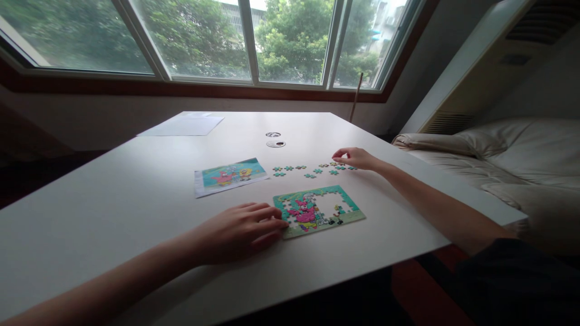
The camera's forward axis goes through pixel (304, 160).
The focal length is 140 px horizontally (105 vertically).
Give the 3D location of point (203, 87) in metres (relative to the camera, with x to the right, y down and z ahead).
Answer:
(-0.843, -0.811, 1.161)

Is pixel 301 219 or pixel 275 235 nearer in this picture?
pixel 275 235

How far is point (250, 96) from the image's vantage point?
4.353 ft

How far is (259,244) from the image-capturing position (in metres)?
0.19

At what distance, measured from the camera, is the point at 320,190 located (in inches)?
12.02

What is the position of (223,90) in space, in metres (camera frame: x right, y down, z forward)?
(-0.702, -0.804, 1.208)

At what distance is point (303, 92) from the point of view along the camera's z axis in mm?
1426

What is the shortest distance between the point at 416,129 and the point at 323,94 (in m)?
1.19

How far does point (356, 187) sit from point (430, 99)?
193.1 centimetres

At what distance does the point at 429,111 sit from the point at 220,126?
209.8cm

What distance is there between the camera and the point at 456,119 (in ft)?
5.12

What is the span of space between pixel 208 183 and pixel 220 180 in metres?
0.02

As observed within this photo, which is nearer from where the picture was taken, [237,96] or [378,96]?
[237,96]

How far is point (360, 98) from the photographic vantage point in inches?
64.85

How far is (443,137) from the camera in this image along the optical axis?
135.0cm

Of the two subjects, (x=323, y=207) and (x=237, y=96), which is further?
(x=237, y=96)

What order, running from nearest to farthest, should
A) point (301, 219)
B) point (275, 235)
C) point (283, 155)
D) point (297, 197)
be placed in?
point (275, 235), point (301, 219), point (297, 197), point (283, 155)

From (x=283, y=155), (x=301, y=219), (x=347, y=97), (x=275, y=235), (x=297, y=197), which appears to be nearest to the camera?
(x=275, y=235)

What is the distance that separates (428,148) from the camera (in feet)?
4.30

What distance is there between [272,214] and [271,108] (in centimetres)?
154.0

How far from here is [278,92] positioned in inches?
52.57

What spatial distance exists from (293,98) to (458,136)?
5.709 feet

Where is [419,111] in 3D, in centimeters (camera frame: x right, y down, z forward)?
(130.7, -74.1, 159.2)
